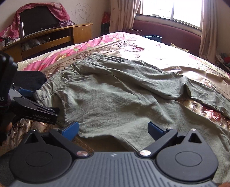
The photo places the pants at [115, 92] at a depth of 25.0 cm.
The estimated depth of pixel [131, 91] from the camera is 26.0 cm.
The estimated depth of pixel [140, 28] from the camera is 173.2 cm.
The distance between the camera and pixel [131, 62] comes out to 38.4 cm.
From pixel [131, 62] to pixel [137, 114] it is 23.1 cm.
In this photo, of pixel [134, 23] and pixel [157, 87], the more distant one is pixel [134, 23].
